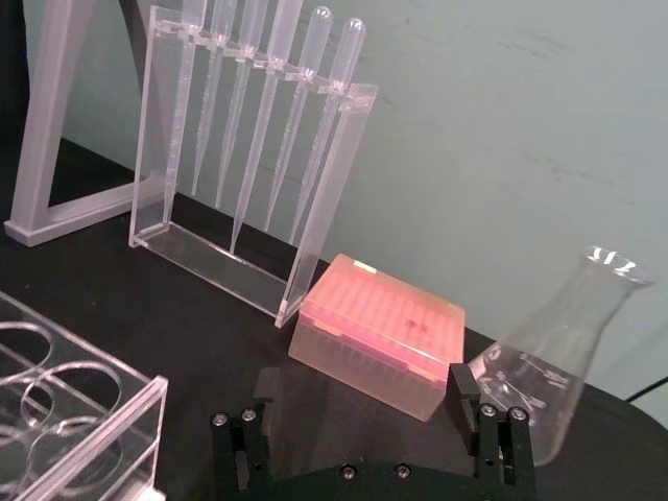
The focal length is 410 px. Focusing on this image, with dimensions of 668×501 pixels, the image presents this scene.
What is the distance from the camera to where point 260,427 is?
13.4 centimetres

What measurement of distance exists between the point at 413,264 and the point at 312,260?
0.45m

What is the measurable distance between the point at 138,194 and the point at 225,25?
15.3 centimetres

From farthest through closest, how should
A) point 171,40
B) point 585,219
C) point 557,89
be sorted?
point 585,219 > point 557,89 > point 171,40

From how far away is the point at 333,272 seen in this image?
13.00 inches

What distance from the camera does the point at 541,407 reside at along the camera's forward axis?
0.28 m

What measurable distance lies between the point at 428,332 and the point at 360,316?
53mm

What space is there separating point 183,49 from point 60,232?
184mm

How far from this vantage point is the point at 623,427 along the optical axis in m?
0.37

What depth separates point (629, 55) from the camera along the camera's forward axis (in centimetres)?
55.0

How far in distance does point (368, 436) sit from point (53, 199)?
0.36 meters

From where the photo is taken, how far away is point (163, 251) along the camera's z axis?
0.37 metres

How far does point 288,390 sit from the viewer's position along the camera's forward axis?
0.939 ft

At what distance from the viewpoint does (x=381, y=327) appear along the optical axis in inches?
11.49

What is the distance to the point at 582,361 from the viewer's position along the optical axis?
0.901ft

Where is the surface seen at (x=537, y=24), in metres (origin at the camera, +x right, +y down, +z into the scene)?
(0.279, -0.311, 0.558)

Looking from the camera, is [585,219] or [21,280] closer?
[21,280]

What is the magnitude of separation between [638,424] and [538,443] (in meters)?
0.17

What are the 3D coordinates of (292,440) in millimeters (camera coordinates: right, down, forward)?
(-25, 118, 255)

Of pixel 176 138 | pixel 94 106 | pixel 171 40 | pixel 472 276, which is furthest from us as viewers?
pixel 94 106

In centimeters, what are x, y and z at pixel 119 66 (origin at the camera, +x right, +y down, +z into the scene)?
(-41.4, -35.8, 78.8)

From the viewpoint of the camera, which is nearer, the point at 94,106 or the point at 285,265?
the point at 285,265

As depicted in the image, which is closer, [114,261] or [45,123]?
[45,123]
